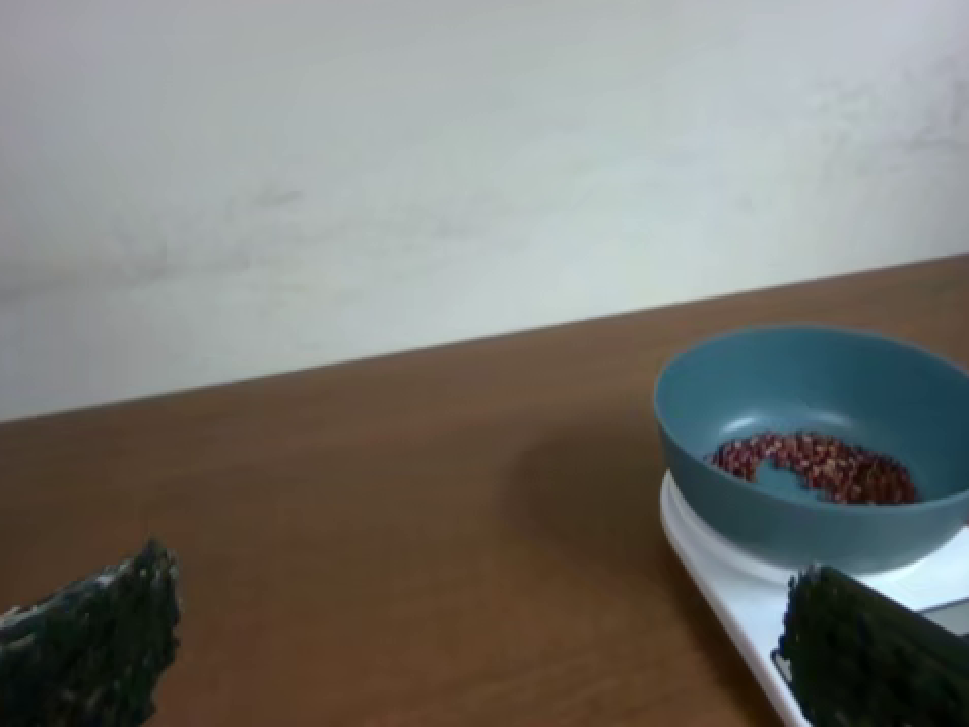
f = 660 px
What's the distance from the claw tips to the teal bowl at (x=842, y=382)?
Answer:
About 375 millimeters
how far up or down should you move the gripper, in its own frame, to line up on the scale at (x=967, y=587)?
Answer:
172 millimeters down
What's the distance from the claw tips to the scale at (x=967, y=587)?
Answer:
About 340 millimeters
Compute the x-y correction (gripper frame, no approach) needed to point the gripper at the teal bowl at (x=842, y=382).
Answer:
214 millimeters to the right, then 115 millimeters down
